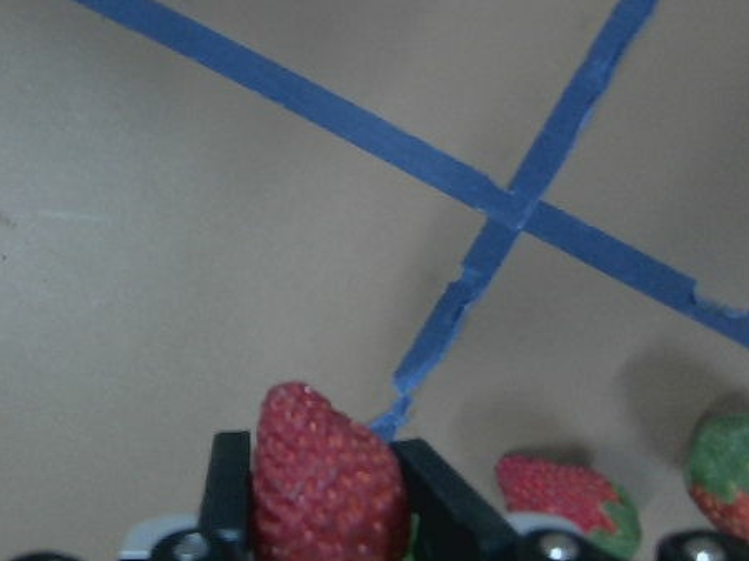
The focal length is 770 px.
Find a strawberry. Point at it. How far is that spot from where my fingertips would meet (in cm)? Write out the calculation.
Where the fingertips would meet: at (325, 480), depth ≈ 16.0 cm
Strawberry: at (328, 528), depth ≈ 12.1 cm
Ahead = object depth − fingertip depth = 12.1 − 16.0 = -3.9 cm
Right of the fingertips ≈ -0.3 cm
Down from the fingertips ≈ -0.7 cm
Straight-line distance = √(ahead² + right² + down²) = √((-3.9)² + (-0.3)² + (-0.7)²) = 4.0 cm
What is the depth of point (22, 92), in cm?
22.1
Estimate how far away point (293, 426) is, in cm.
13.1
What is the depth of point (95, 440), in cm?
23.9
